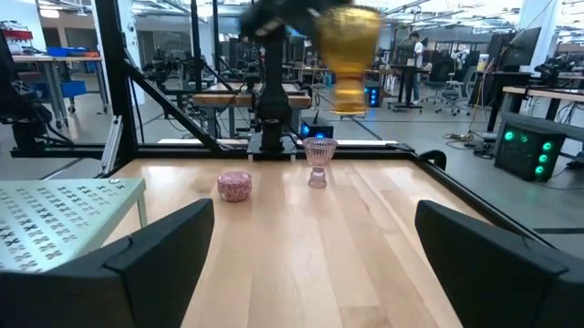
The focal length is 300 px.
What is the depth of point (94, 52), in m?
4.434
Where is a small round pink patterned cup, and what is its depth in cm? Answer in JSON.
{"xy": [234, 181], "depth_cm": 52.3}
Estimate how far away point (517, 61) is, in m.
3.683
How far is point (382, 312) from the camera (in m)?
0.307
